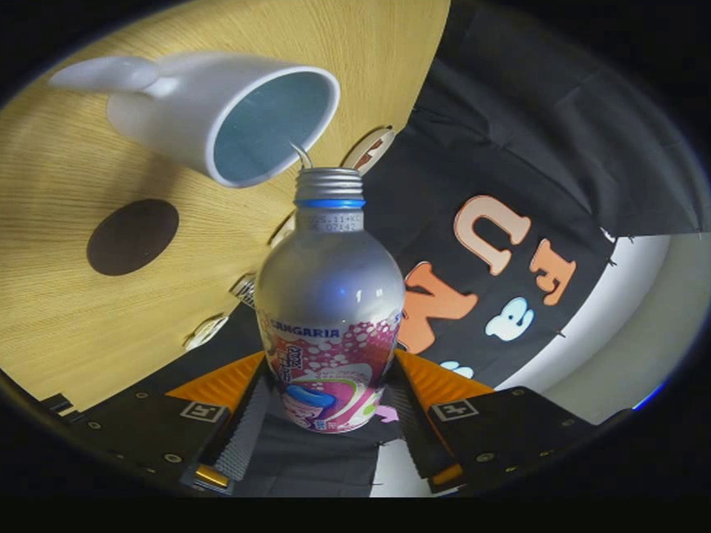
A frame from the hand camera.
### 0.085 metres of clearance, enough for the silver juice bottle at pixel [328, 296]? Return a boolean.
True

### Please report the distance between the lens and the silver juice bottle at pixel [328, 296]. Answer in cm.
9.0 centimetres

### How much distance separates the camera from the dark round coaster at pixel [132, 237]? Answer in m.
0.215 metres

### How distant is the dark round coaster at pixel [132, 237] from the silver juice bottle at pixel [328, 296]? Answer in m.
0.230 metres

